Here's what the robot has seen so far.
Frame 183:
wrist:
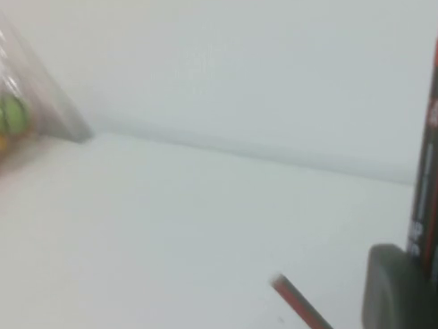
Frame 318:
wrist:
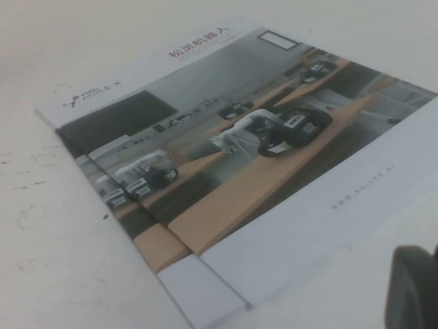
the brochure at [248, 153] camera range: 38 centimeters
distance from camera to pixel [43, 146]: 43 centimeters
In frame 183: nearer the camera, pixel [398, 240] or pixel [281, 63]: pixel [398, 240]
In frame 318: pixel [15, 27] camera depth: 63 centimeters
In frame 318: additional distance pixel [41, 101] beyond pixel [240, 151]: 10 centimeters
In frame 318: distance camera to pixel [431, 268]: 9 centimeters
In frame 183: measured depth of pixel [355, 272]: 49 centimeters
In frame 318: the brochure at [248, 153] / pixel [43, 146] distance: 17 centimeters
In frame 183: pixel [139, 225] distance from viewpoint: 65 centimeters
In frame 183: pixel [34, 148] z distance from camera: 101 centimeters
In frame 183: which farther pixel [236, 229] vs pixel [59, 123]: pixel [59, 123]
